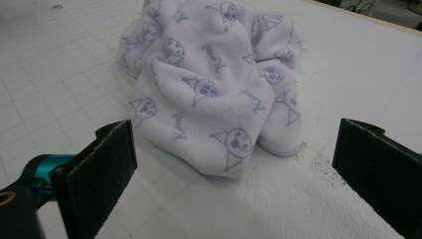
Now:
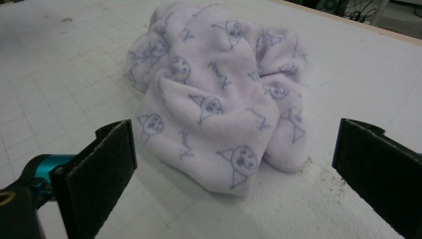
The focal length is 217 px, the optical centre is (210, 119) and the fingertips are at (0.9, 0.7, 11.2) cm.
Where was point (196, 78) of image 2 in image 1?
[190, 60]
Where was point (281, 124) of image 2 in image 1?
[276, 108]
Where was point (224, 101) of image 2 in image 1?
[218, 83]
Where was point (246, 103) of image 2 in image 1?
[240, 85]
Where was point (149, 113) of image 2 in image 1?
[142, 97]
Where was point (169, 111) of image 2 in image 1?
[162, 94]
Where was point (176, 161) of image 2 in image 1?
[170, 144]
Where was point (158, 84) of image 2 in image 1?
[151, 66]
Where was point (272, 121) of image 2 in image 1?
[267, 104]
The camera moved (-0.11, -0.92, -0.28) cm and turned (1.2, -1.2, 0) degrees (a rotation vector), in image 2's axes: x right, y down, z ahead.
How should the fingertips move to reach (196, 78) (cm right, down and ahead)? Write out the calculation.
Match in image 1: (190, 60)
Lens distortion: small
Without the rotation = (190, 60) rotated by (-1.2, 1.2, 0) degrees = (195, 65)
Disparity in y = 65 - 78 = -13 px
Pixels from centre = 65 - 119 = -54 px
Depth = (focal length * move down - pixels from centre * move ahead) / disparity = (217 * (-0.92) - (-54) * (-0.28)) / (-13) = (-199.64 - 15.12) / (-13) = -214.76 / (-13) = 16.5 cm
Right of the camera = (x - centre x) * depth / focal length = (196 - 210) * 16.5 / 217 = -1.1 cm
Down from the camera = (y - centre y) * depth / focal length = (78 - 119) * 16.5 / 217 = -3.1 cm
Offset = (right, down, depth) - fingertips = (-1.1, -3.1, 16.5) - (0.9, 0.7, 11.2) = (-2.0, -3.8, 5.3) cm
Between the fingers? no
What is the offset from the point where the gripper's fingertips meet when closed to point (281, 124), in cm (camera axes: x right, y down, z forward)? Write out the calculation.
Match in image 1: (276, 108)
Lens distortion: small
Without the rotation = (276, 108) rotated by (-1.2, 1.2, 0) degrees = (281, 112)
Disparity in y = 112 - 124 = -12 px
Pixels from centre = 112 - 119 = -7 px
Depth = (focal length * move down - pixels from centre * move ahead) / disparity = (217 * (-0.92) - (-7) * (-0.28)) / (-12) = (-199.64 - 1.96) / (-12) = -201.6 / (-12) = 16.8 cm
Right of the camera = (x - centre x) * depth / focal length = (281 - 210) * 16.8 / 217 = 5.5 cm
Down from the camera = (y - centre y) * depth / focal length = (124 - 119) * 16.8 / 217 = 0.4 cm
Offset = (right, down, depth) - fingertips = (5.5, 0.4, 16.8) - (0.9, 0.7, 11.2) = (4.6, -0.3, 5.6) cm
Between the fingers? no
